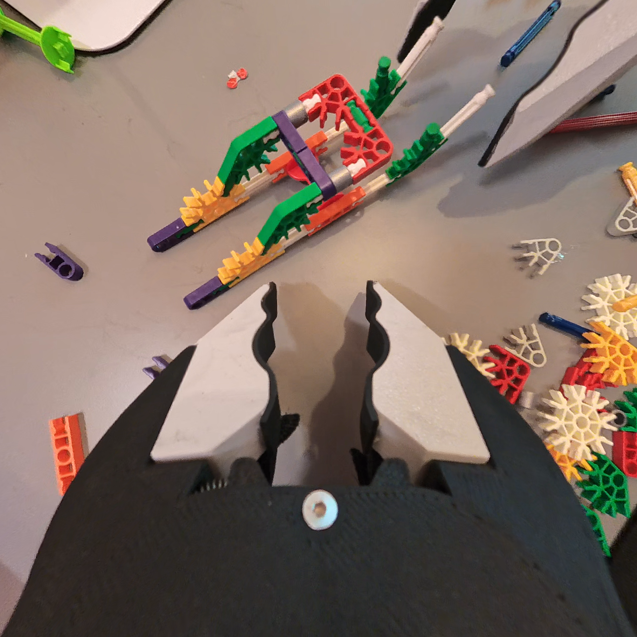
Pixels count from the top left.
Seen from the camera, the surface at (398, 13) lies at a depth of 18 cm.
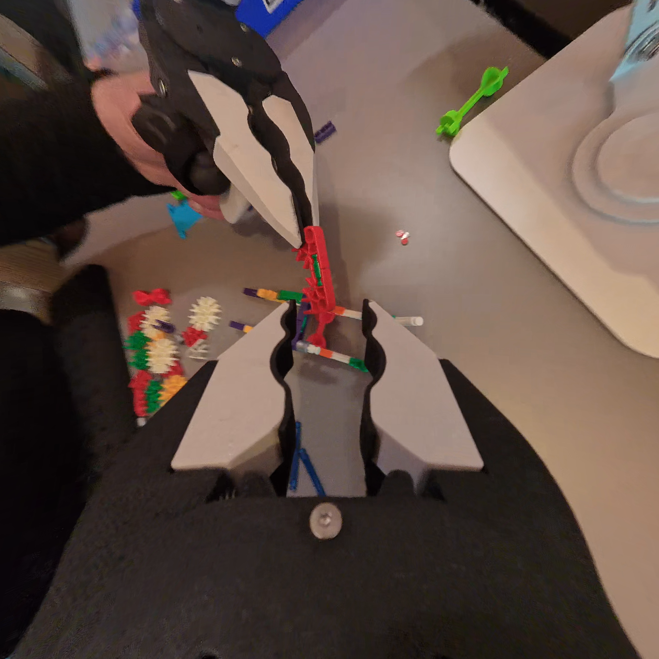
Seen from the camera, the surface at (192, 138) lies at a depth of 15 cm.
